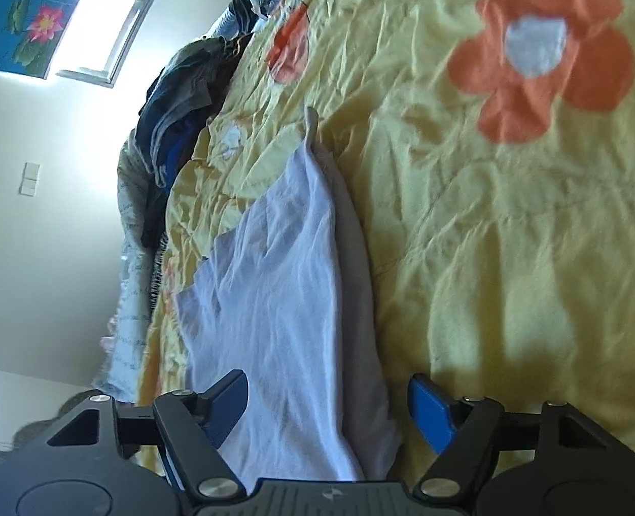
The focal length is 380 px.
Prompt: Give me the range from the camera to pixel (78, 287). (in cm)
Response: 180.3 centimetres.

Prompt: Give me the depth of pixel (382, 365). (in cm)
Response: 14.6 centimetres.

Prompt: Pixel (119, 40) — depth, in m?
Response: 1.562 metres.

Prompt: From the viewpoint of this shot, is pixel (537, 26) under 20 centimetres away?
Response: Yep.

